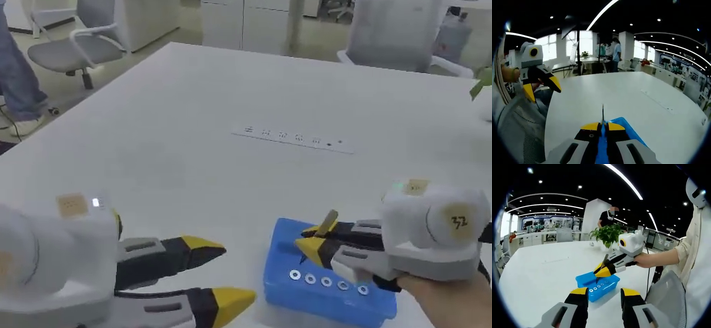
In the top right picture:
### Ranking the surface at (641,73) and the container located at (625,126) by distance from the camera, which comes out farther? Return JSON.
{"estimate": "surface at (641,73)"}

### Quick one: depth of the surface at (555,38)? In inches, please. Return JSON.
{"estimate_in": 106.8}

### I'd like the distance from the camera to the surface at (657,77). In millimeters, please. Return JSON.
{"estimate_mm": 1971}

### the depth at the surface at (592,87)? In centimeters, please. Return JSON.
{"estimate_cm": 48.1}

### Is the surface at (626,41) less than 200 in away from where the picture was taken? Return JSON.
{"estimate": true}

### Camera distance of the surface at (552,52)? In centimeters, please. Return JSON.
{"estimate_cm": 302.3}

